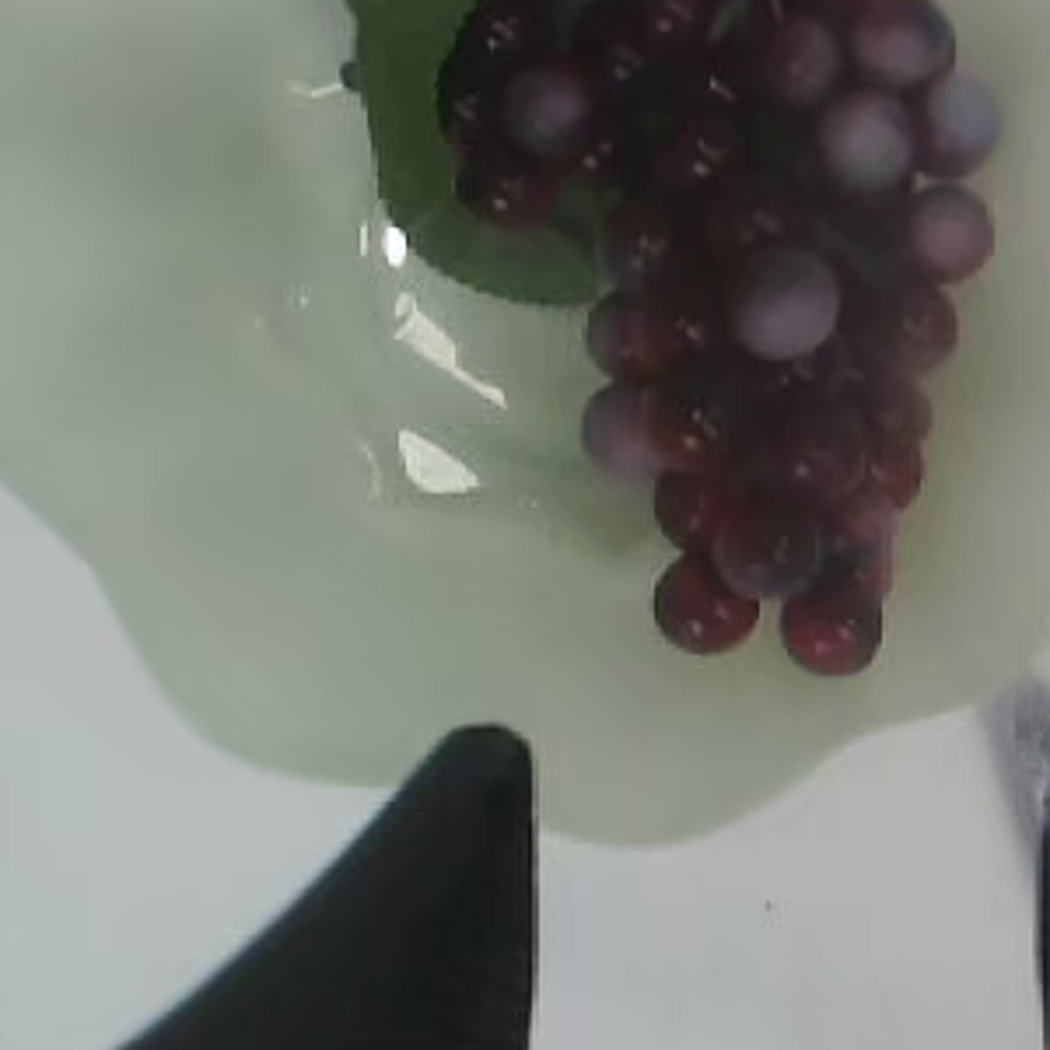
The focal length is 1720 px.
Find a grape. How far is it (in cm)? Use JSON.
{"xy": [785, 292], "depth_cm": 27.2}
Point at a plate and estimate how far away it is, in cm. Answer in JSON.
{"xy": [306, 449], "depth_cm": 33.5}
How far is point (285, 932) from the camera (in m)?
0.09
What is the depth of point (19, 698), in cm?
34.1
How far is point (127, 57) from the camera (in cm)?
30.5
